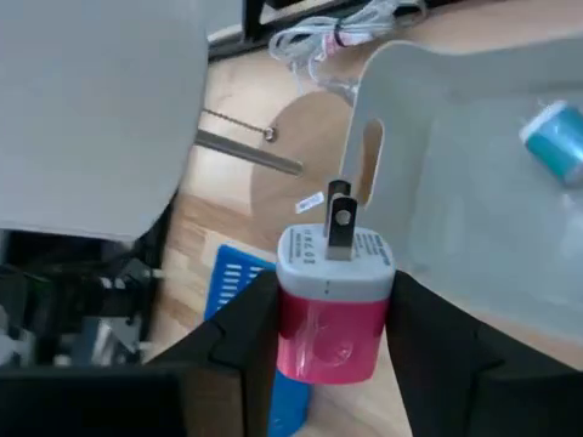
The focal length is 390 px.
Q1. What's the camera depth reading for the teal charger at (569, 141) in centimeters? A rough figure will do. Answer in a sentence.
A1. The z-distance from the camera to the teal charger at (569, 141) is 20cm.

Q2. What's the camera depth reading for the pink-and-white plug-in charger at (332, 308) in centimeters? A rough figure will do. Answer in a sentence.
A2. The z-distance from the camera to the pink-and-white plug-in charger at (332, 308) is 9cm.

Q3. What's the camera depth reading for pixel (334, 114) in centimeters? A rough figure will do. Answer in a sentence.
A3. The z-distance from the camera to pixel (334, 114) is 32cm.

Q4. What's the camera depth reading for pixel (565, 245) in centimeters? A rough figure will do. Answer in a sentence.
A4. The z-distance from the camera to pixel (565, 245) is 22cm.

